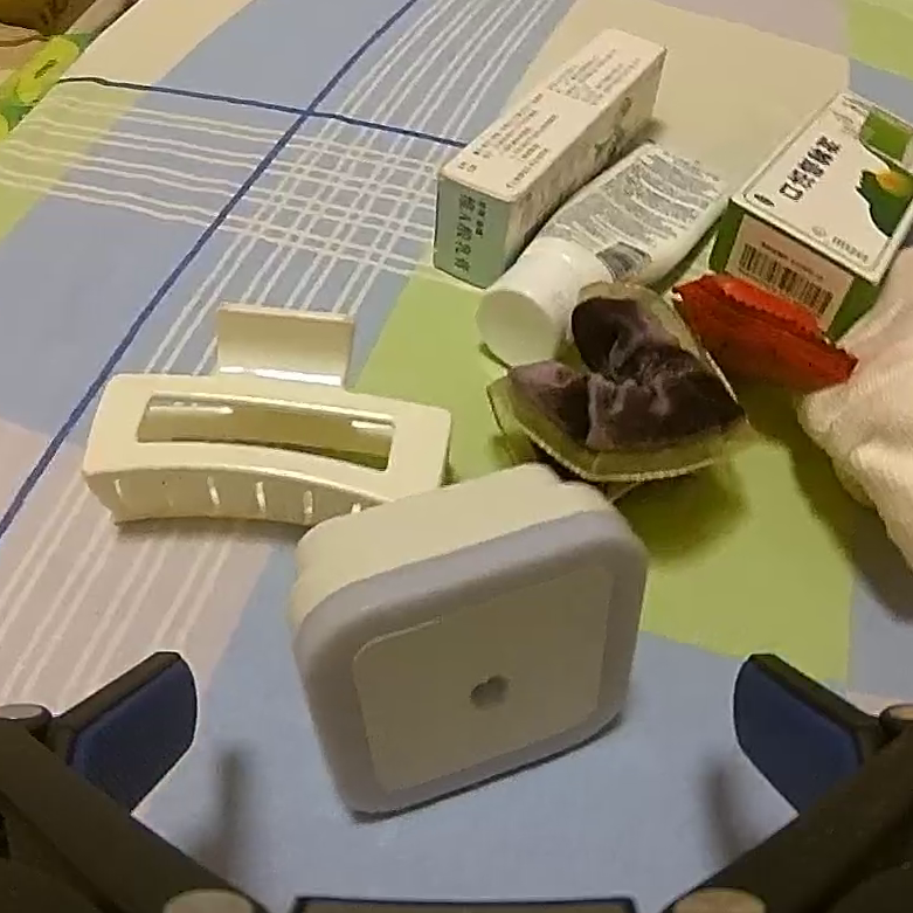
| the red packet at pixel x=766, y=338 grip opening (cm) | 2.4 |
| estimated depth of the bottle at pixel x=629, y=227 (cm) | 28.3 |
| the red packet at pixel x=766, y=338 distance from viewpoint (cm) | 22.2 |
